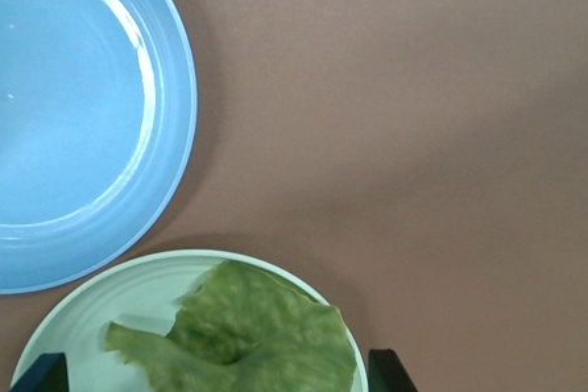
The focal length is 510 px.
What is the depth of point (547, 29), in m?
0.288
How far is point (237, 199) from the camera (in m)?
0.289
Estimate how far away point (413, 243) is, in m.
0.303
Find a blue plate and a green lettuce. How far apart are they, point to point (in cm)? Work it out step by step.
Blue plate: pixel (15, 97), depth ≈ 26.5 cm
Green lettuce: pixel (257, 354), depth ≈ 29.1 cm
Gap across the image ≈ 19.1 cm
Depth gap = 29.1 − 26.5 = 2.6 cm
Straight-line distance = √(gap across the image² + depth gap²) = √(19.1² + 2.6²) = 19.3 cm
